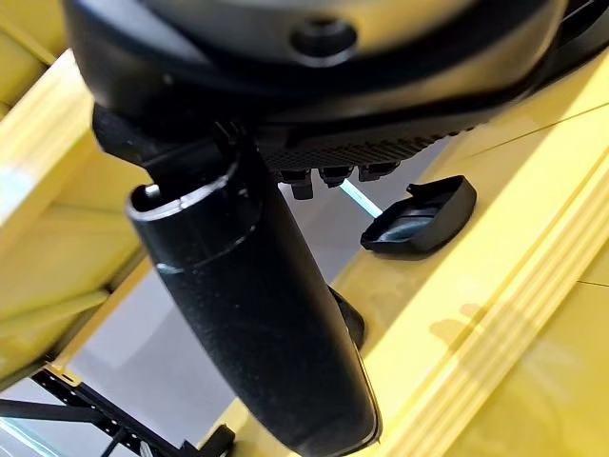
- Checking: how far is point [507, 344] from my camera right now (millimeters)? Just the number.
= 270
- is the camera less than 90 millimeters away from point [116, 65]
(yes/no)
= yes
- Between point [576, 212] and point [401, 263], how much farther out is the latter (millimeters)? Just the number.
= 192
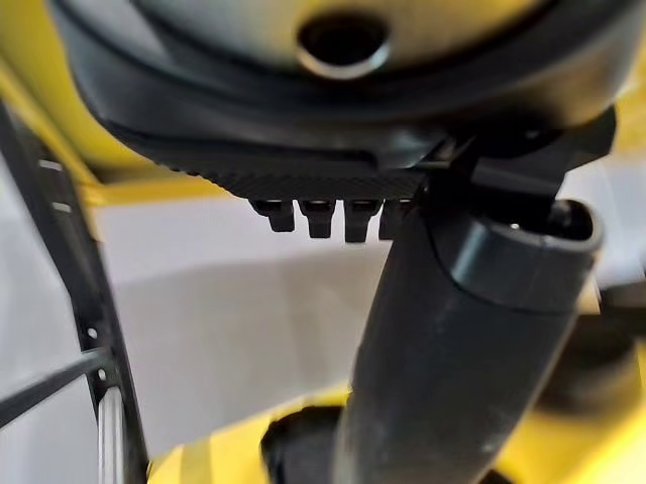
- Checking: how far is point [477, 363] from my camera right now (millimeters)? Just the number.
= 70
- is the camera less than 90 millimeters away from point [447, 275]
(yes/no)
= yes
